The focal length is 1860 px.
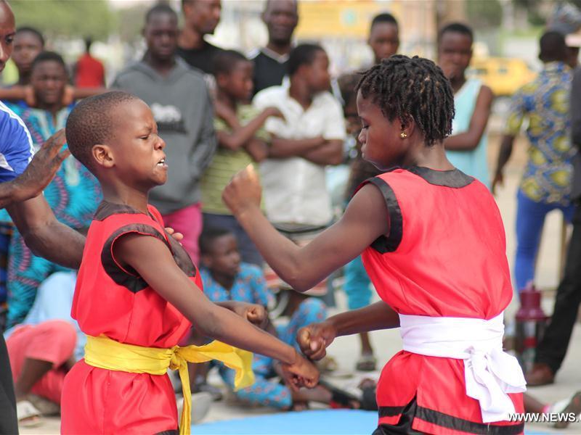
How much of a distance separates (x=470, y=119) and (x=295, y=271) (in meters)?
6.36

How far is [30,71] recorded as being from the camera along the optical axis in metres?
12.5

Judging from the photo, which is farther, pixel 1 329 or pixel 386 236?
pixel 1 329

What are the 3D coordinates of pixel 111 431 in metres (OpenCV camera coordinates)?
(-0.50, 0.60, 5.20)

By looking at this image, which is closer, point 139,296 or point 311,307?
point 139,296

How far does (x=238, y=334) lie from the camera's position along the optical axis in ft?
17.2

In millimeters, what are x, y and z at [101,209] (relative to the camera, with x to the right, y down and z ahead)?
(-552, -22, 5410)

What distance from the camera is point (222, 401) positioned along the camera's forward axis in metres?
11.1

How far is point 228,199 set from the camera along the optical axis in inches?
233

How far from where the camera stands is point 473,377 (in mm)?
5182

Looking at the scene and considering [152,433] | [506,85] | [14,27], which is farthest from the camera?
[506,85]

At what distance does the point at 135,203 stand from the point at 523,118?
8.04 metres

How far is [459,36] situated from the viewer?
38.5ft

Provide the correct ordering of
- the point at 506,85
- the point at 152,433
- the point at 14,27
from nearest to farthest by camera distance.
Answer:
1. the point at 152,433
2. the point at 14,27
3. the point at 506,85

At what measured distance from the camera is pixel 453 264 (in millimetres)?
5190

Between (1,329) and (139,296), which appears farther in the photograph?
(1,329)

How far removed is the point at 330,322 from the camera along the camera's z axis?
6008 millimetres

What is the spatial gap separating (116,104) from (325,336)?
1.07 meters

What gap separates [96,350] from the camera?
5350 millimetres

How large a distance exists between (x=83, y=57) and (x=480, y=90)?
1361 cm

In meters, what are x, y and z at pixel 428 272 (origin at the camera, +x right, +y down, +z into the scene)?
(0.39, 0.15, 5.16)

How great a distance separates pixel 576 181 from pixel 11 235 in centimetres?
345

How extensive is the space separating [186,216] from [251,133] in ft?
3.10
